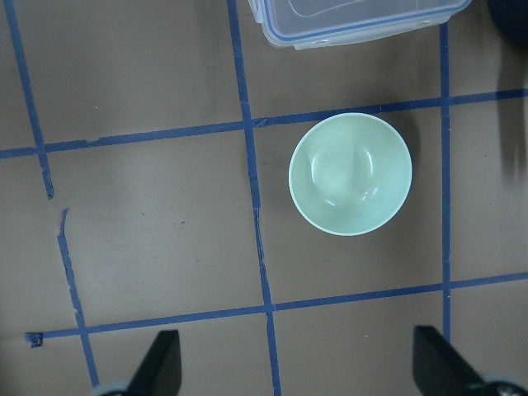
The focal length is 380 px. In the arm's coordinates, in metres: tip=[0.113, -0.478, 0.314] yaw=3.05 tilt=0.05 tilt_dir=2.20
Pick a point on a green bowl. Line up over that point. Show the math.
Green bowl: at (349, 175)
Where the gripper would land: (267, 206)
Gap right in the image ~ 0.101 m
Gap up in the image ~ 0.036 m
Image right, in the arm's axes = (cos(yaw), sin(yaw)) = (cos(3.05), sin(3.05)) = (-0.996, 0.091)
Image up, in the arm's axes = (-sin(yaw), cos(yaw)) = (-0.091, -0.996)
Move = gap right * image right + gap up * image up = 0.101 * (-0.996, 0.091) + 0.036 * (-0.091, -0.996) = (-0.104, -0.027) m
Goal = tip + move = (0.113, -0.478) + (-0.104, -0.027) = (0.009, -0.505) m
Length of the move = sqrt((-0.104)**2 + (-0.027)**2) = 0.107 m
Lined up already (within 0.02 m)? 0.107 >= 0.02, so no
